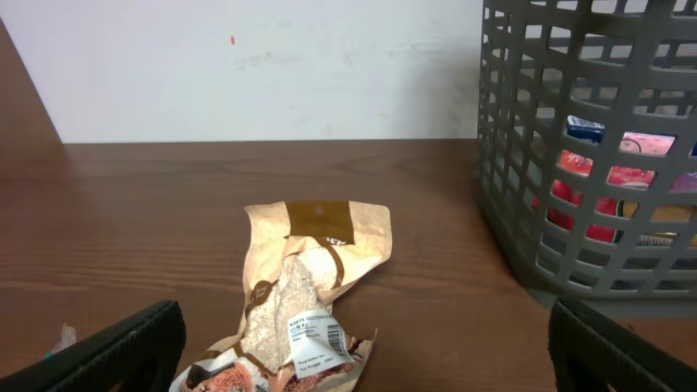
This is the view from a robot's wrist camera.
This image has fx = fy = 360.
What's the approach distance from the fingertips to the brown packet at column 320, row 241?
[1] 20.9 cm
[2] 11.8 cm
1
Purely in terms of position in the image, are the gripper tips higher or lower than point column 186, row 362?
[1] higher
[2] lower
1
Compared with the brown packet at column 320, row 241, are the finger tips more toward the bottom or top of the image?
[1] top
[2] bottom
2
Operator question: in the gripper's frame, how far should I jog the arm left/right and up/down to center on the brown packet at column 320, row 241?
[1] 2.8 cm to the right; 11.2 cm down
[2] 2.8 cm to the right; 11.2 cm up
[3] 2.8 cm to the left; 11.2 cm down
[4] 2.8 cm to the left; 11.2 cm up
3
